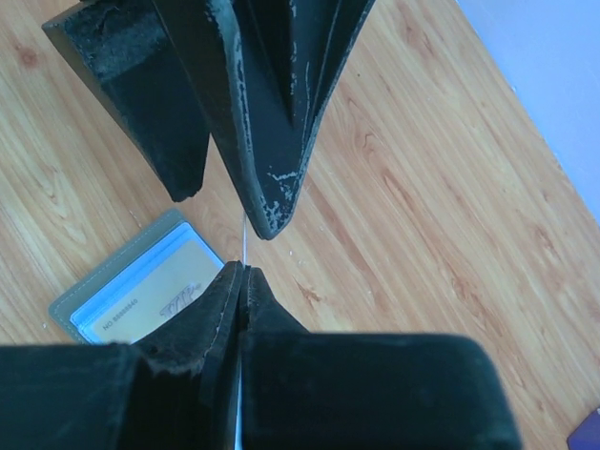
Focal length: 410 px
What's the distance from my viewpoint to point [42, 218]? Report lengths in cm. Reply in plain English.
The z-distance from the camera to point [42, 218] is 23.3 cm.
depth of point [254, 98]
Report lengths in cm. Reply in plain English.
The camera sees point [254, 98] at a depth of 10.2 cm.
how far away is point [228, 114] from the camera in this shot
Report lengths in cm. Reply in plain English.
The depth of point [228, 114] is 9.5 cm.
Now find how far point [228, 114] is from point [42, 218]. Report lengths in cm. Reply in plain English.
The vector from point [42, 218] to point [228, 114] has a length of 19.7 cm.
In this picture, how far from the camera is point [62, 239]? Report lengths in cm. Reply in plain English.
Along the camera's viewing axis, point [62, 239] is 23.6 cm out.
Measure the straight-line distance from point [518, 317] to point [581, 352]. Report lengths in cm. Reply in plain English.
A string stretched from point [518, 317] to point [581, 352] would measure 11.7 cm.
How far is point [518, 317] from where the picture was taken? Report lengths in cm. Reply in plain English.
The z-distance from the camera to point [518, 317] is 46.8 cm.
